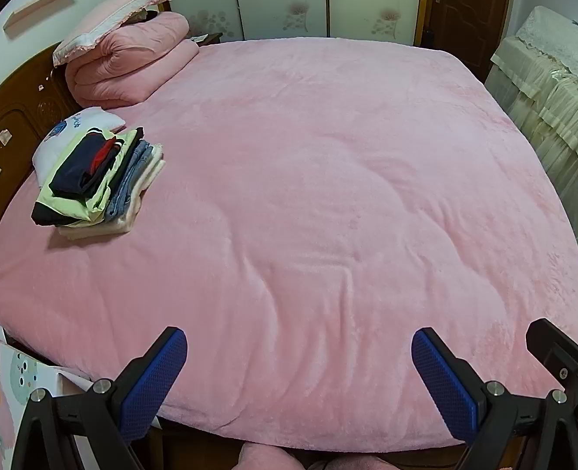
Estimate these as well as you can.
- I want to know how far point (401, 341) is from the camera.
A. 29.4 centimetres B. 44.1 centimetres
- B. 44.1 centimetres
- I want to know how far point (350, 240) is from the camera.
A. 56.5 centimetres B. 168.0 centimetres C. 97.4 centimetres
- A. 56.5 centimetres
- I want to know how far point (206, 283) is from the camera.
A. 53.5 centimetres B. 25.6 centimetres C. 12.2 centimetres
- A. 53.5 centimetres
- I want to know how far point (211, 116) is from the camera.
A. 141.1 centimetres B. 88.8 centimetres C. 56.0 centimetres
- B. 88.8 centimetres
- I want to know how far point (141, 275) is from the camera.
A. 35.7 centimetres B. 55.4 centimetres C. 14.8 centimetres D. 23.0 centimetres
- B. 55.4 centimetres
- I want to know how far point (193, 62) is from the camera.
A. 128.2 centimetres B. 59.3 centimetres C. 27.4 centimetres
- A. 128.2 centimetres
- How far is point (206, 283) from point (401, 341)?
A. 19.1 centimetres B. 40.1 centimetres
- B. 40.1 centimetres
